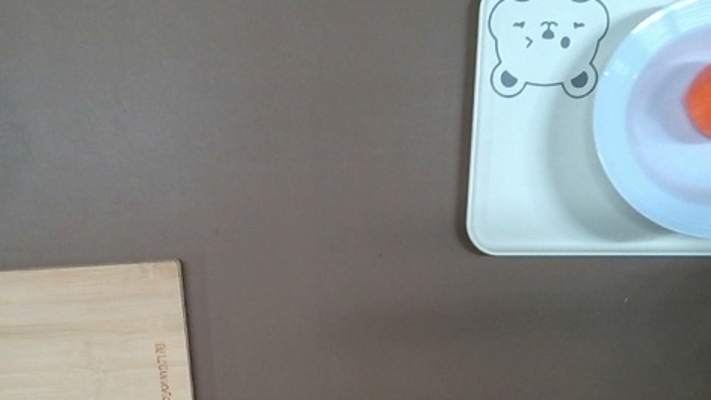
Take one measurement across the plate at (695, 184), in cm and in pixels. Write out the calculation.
Physical size ≈ 21.8 cm
Edges: (678, 0), (678, 231)
Size in the image = 231 − 0 = 231 px
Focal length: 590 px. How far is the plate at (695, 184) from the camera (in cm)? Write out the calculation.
Distance from the camera = focal length × physical size / size in the image = 590 × 21.8 / 231 = 55.7 cm
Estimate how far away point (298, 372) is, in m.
0.62
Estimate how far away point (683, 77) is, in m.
0.56
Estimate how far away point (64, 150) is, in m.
0.57
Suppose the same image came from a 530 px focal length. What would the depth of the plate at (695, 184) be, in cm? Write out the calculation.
Distance from the camera = focal length × physical size / size in the image = 530 × 21.8 / 231 = 50.0 cm
